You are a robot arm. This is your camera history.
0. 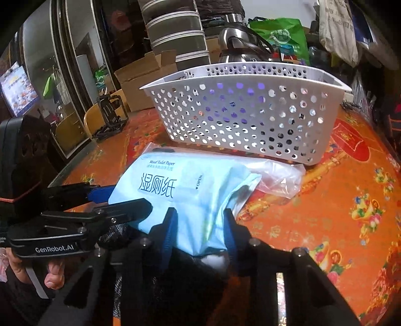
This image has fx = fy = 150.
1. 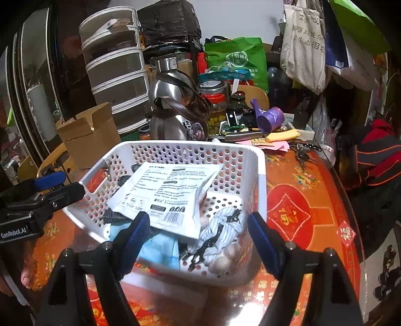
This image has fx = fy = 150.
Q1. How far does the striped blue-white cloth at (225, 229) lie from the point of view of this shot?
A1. 20.8 centimeters

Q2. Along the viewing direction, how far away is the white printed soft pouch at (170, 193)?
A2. 19.8 centimeters

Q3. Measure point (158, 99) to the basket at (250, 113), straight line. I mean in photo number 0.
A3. 14.1 centimeters

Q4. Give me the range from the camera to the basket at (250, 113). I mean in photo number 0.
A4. 16.1 centimeters

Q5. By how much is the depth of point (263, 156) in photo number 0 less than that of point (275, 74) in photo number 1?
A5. 52.1 centimeters

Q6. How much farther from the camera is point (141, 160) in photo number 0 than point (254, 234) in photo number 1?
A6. 6.6 centimeters

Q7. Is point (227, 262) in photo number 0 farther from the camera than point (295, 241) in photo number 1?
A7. No

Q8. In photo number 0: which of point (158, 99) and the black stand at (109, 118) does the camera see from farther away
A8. The black stand at (109, 118)

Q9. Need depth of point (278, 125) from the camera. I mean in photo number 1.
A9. 43.8 centimeters

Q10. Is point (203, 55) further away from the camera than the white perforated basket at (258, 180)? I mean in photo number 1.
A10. Yes

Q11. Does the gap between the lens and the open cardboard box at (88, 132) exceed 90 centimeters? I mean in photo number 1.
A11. No

